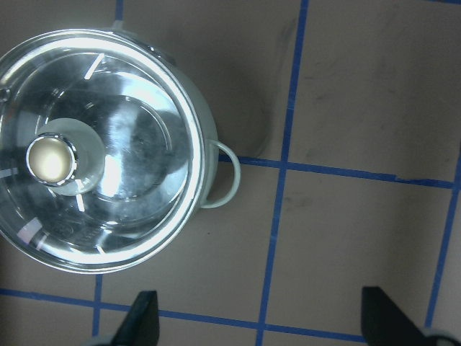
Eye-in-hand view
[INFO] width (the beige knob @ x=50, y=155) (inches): 1.5
